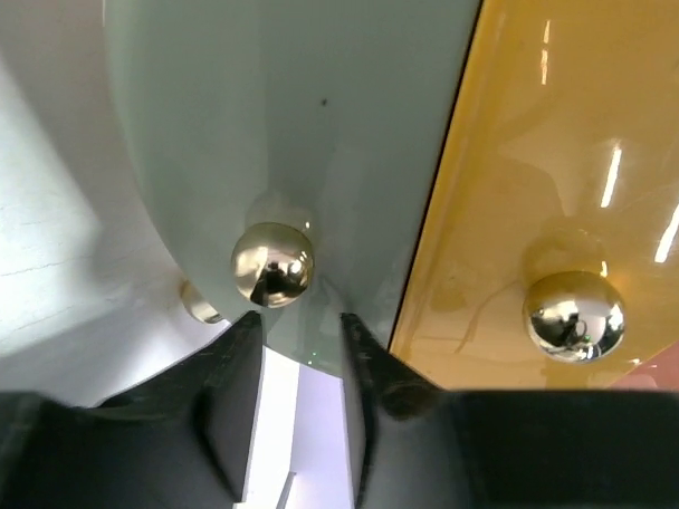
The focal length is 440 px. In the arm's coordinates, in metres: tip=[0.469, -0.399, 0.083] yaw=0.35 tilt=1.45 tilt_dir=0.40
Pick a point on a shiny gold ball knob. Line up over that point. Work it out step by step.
Shiny gold ball knob: at (271, 259)
Where the gripper would land: (300, 321)
Offset right in the image ≈ -0.008 m
Offset up in the image ≈ 0.039 m
Image right, in the arm's axes = (cos(yaw), sin(yaw)) = (cos(0.35), sin(0.35)) = (0.939, 0.343)
Image up, in the arm's axes = (-sin(yaw), cos(yaw)) = (-0.343, 0.939)
Move = offset right * image right + offset up * image up = -0.008 * (0.939, 0.343) + 0.039 * (-0.343, 0.939) = (-0.021, 0.034) m
New position = tip + move = (0.469, -0.399) + (-0.021, 0.034) = (0.448, -0.365) m
Distance to move = sqrt((-0.021)^2 + 0.034^2) = 0.040 m
Lined up before the move (within 0.02 m)? 0.040 >= 0.02, so no
